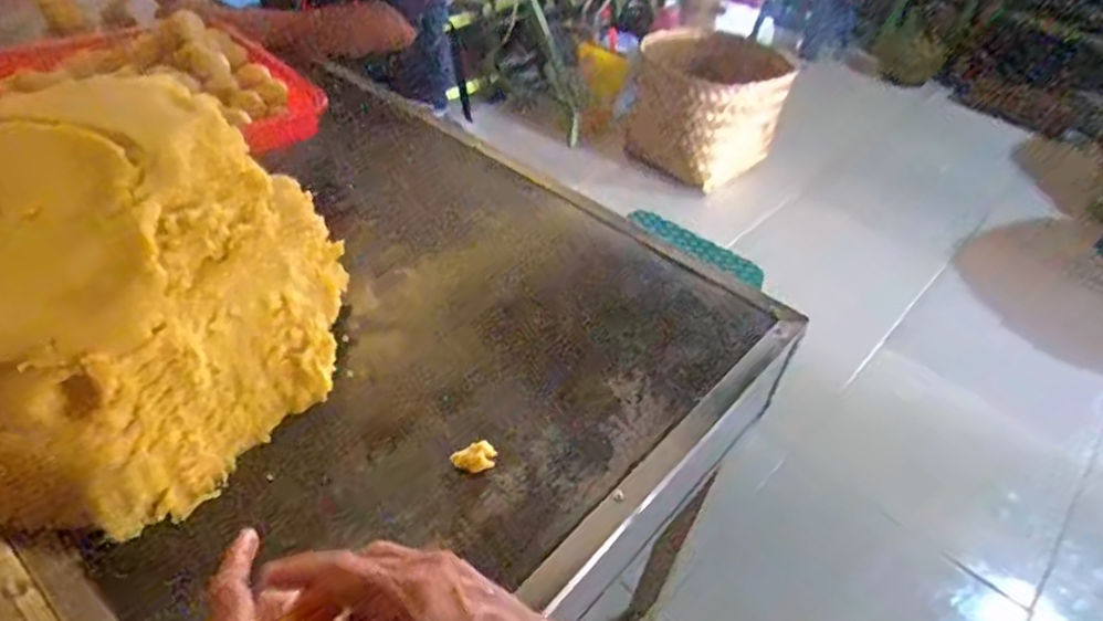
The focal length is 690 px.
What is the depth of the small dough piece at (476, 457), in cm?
53.2
